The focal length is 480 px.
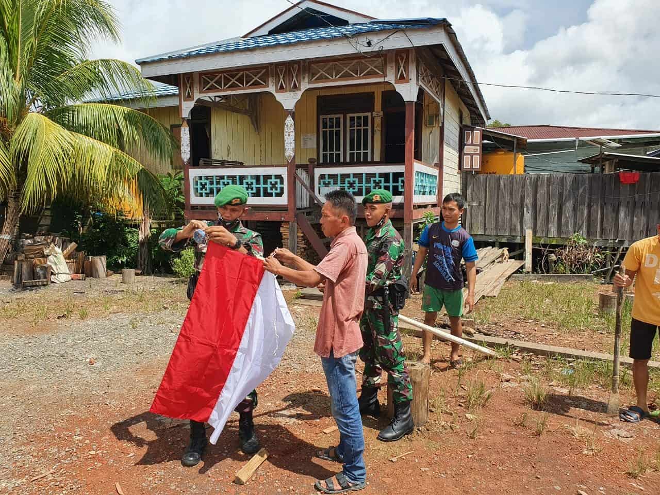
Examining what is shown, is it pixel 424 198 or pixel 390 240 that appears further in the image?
pixel 424 198

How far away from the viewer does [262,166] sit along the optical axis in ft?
34.3

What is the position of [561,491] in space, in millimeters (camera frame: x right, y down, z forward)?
(1443, 1521, 3014)

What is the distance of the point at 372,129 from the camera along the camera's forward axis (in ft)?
38.8

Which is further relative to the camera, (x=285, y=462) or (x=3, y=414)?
(x=3, y=414)

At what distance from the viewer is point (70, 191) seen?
39.5 feet

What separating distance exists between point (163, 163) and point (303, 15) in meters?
6.00

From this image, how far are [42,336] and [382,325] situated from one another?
517 centimetres

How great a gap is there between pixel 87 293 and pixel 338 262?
8.29m

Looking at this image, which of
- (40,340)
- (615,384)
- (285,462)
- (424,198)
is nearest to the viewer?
(285,462)

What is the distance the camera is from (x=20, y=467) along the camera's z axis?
3.26 meters

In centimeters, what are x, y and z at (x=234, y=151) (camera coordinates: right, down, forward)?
(-259, -262, 1315)

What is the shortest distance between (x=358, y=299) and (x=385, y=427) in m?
1.38

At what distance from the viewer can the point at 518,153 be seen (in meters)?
16.1

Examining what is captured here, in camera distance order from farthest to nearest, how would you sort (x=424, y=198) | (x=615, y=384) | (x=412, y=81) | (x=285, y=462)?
(x=424, y=198), (x=412, y=81), (x=615, y=384), (x=285, y=462)

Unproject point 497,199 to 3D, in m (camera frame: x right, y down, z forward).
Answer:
(4.50, -1.28, 12.99)

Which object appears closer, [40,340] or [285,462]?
[285,462]

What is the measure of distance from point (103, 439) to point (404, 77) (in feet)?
25.7

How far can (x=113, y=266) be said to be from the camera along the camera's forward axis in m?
12.8

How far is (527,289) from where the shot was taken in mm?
9633

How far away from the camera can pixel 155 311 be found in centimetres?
786

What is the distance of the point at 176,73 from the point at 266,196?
10.8ft

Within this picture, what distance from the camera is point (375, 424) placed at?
3.93 meters
